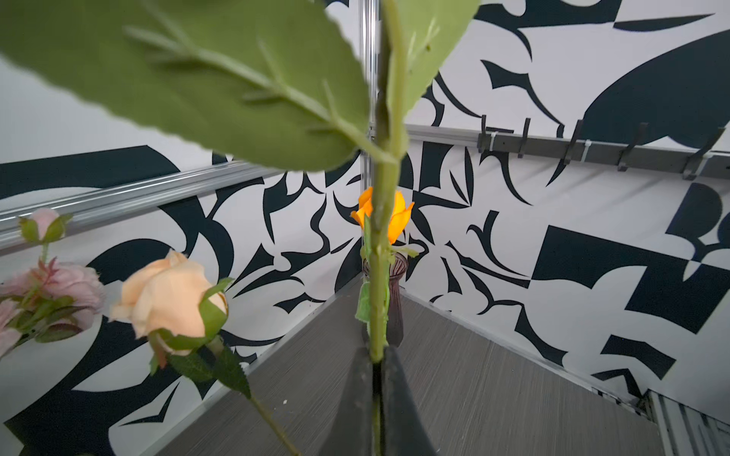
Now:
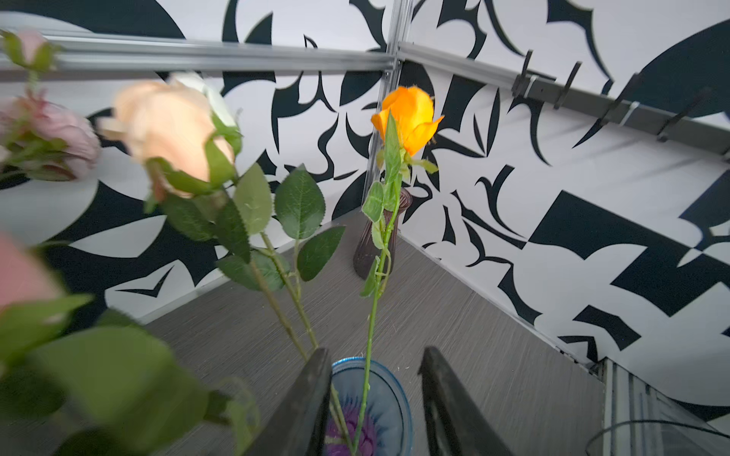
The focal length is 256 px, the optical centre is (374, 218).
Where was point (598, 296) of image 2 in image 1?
[617, 324]
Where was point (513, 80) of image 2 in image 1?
[477, 138]
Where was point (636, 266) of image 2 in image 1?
[643, 287]
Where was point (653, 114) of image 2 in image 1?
[607, 147]
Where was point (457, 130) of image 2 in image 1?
[438, 187]
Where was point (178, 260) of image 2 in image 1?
[184, 375]
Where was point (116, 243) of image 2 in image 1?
[118, 374]
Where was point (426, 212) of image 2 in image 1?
[426, 267]
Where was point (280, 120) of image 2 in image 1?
[272, 214]
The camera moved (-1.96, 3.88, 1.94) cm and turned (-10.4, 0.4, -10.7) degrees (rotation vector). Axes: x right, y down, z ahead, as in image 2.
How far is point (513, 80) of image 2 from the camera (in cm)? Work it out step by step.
In image 1: (477, 138)
Lens distortion: small, but non-square pixels can throw off triangulation
Depth ≈ 50.0 cm
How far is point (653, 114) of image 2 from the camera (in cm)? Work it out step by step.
In image 1: (607, 147)
Lens distortion: small
Corrected for the turn = (607, 147) rotated by (10.4, -0.4, 10.7) degrees = (630, 143)
Parallax in y = 143 - 114 = 29 px
Pixels from centre = 143 - 218 = -75 px
Depth = (focal length × move down - pixels from centre × move ahead) / parallax = (256 × 3.88 - (-75) × 1.94) / 29 = (993.28 - (-145.5)) / 29 = 1138.78 / 29 = 39.3 cm
